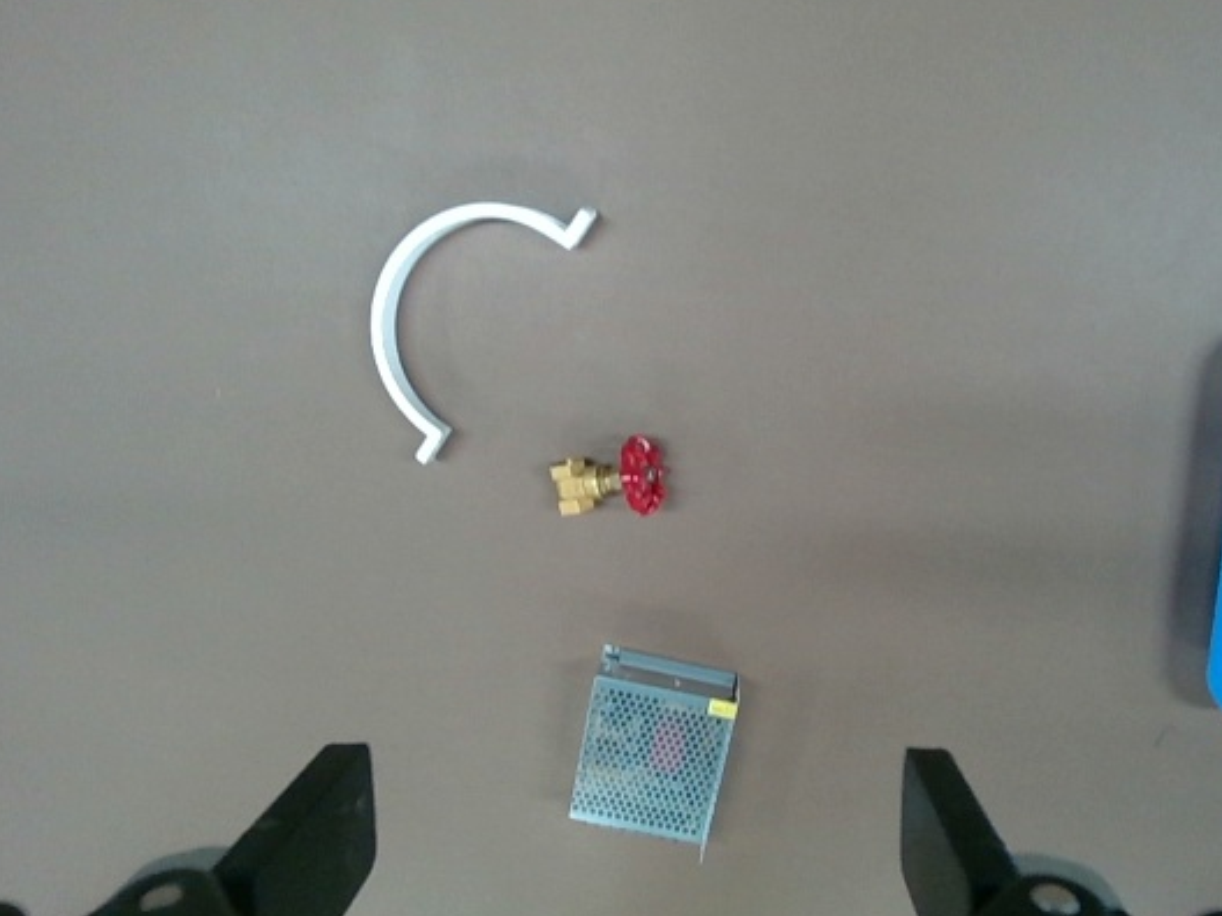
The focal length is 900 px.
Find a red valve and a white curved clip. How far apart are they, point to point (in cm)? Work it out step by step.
Red valve: pixel (643, 471), depth ~ 57.6 cm
White curved clip: pixel (441, 226), depth ~ 57.5 cm
Offset in the image plane ~ 20.4 cm
Depth offset = 57.6 - 57.5 = 0.1 cm
Distance = sqrt(offset in the image plane**2 + depth offset**2) = sqrt(20.4**2 + 0.1**2) = 20.4 cm
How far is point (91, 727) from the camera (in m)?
0.670
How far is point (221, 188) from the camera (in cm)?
59.4
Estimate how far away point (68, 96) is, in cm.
58.7
